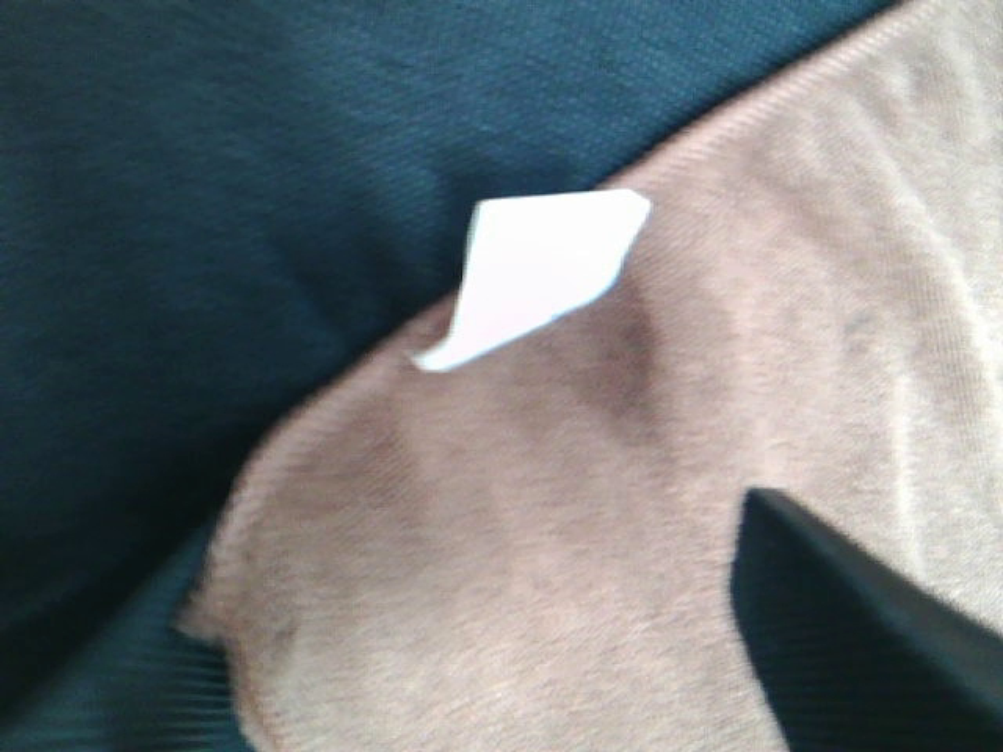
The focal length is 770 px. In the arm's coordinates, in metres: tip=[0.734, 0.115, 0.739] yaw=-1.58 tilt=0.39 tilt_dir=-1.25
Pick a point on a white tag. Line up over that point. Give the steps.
White tag: pixel (541, 267)
Where the gripper would land: (461, 500)
Offset right in the picture ≈ 0.010 m
Offset up in the picture ≈ 0.043 m
Picture right, in the arm's axes = (cos(yaw), sin(yaw)) = (cos(-1.58), sin(-1.58)) = (-0.009, -1.000)
Picture up, in the arm's axes = (-sin(yaw), cos(yaw)) = (1.000, -0.009)
Move = offset right × picture right + offset up × picture up = 0.010 × (-0.009, -1.000) + 0.043 × (1.000, -0.009) = (0.043, -0.010) m
New position = tip + move = (0.734, 0.115) + (0.043, -0.010) = (0.777, 0.105) m
Length of the move = √(0.043² + (-0.010)²) = 0.044 m
Already lined up (within 0.02 m)? 0.044 ≥ 0.02, so no
